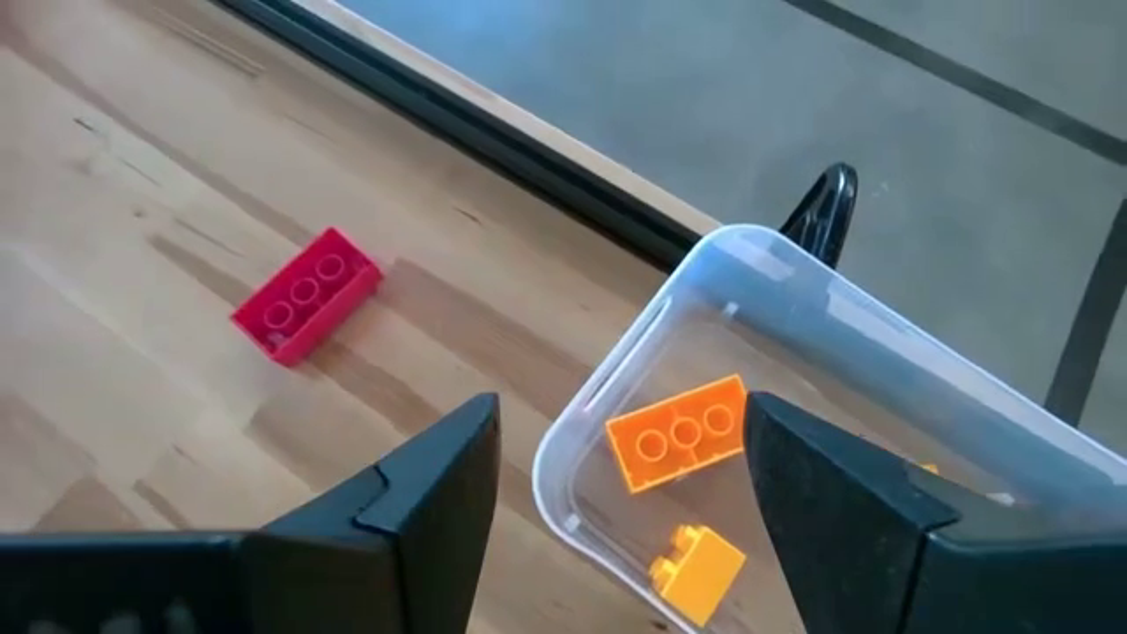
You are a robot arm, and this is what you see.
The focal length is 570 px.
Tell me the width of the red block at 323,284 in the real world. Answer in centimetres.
Side to side, the width of the red block at 323,284 is about 3.7 centimetres.
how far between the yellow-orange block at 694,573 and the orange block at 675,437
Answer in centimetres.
From the yellow-orange block at 694,573 to the orange block at 675,437 it is 5.5 centimetres.
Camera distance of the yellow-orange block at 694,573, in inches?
The yellow-orange block at 694,573 appears at a camera distance of 8.8 inches.
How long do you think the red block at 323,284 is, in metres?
In real life, the red block at 323,284 is about 0.065 metres long.
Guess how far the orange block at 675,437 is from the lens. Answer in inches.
The orange block at 675,437 sits 9.9 inches from the camera.
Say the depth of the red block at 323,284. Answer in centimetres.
In camera coordinates, the red block at 323,284 has a depth of 28.0 centimetres.
